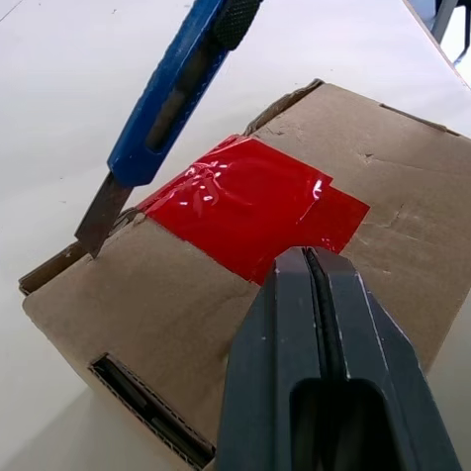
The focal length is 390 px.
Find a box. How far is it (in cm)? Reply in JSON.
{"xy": [144, 318], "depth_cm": 9.6}
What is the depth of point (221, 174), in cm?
13.1
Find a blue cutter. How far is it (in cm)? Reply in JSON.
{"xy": [217, 23], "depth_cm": 8.9}
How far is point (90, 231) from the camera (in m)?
0.103
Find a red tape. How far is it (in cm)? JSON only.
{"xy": [247, 203], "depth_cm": 12.3}
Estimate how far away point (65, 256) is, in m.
0.110
